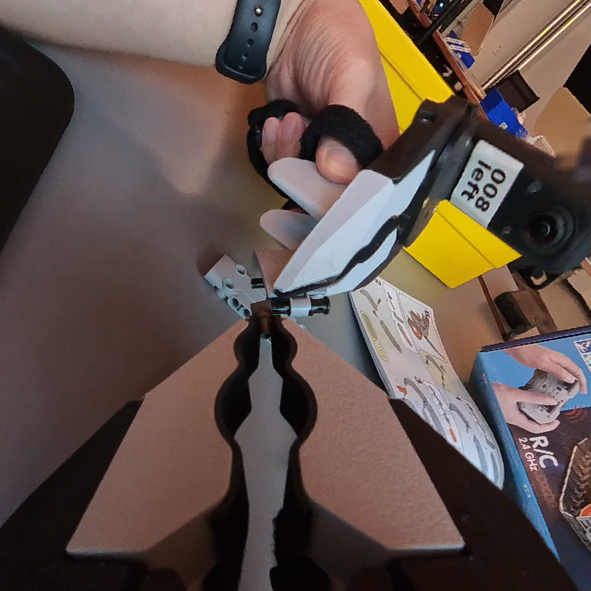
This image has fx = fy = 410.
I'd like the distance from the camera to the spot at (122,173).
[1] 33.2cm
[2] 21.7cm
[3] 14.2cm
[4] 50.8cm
[2] 21.7cm
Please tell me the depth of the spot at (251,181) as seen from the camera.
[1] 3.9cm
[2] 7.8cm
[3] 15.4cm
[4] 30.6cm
[4] 30.6cm
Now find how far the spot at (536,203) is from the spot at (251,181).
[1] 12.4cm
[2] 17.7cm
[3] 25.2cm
[2] 17.7cm
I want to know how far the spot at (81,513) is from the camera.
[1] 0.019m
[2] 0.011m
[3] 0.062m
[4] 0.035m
[3] 0.062m
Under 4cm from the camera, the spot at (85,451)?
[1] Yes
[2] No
[2] No
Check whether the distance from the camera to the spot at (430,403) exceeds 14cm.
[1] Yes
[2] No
[1] Yes
